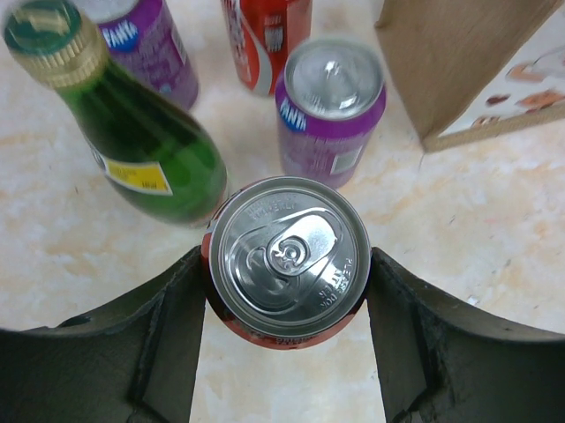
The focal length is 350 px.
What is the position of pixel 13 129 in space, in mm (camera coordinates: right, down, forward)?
(-246, -75, 306)

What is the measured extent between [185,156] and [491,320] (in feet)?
0.534

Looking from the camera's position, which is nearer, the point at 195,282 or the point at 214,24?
the point at 195,282

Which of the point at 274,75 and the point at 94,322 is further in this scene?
the point at 274,75

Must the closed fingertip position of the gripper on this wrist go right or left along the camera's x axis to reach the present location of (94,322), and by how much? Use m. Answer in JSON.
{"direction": "left", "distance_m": 0.042}

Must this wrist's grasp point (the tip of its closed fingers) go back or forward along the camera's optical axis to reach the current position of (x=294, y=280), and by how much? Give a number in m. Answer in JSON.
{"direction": "back", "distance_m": 0.035}

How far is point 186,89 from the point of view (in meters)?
0.282

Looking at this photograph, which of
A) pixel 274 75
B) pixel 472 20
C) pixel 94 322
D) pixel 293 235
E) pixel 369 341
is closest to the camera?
pixel 94 322

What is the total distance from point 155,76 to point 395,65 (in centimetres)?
20.5

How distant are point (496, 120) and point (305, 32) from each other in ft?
0.574

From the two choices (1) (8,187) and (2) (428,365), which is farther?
(1) (8,187)

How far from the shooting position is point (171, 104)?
18.2 centimetres

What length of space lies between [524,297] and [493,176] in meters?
0.100

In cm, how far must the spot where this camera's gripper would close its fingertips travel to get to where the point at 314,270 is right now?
3.5

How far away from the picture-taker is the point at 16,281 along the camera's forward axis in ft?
0.887

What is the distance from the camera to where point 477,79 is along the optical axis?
21.5 cm

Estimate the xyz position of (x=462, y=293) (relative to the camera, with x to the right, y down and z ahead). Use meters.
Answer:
(0.135, 0.062, 0.264)

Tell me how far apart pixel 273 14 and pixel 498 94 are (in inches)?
6.50

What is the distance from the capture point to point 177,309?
0.100 m

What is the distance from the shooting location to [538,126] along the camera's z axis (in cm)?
30.1

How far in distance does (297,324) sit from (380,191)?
0.650 ft

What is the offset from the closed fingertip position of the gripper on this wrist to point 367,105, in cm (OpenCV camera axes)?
(4.2, -7.6, 3.5)

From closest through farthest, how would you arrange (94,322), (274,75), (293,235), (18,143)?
(94,322) → (293,235) → (274,75) → (18,143)

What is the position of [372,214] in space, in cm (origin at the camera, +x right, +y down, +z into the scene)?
(6.9, 0.2, 28.2)

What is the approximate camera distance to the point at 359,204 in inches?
11.19

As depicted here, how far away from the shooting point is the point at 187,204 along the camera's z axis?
216 mm

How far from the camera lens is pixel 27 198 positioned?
289 millimetres
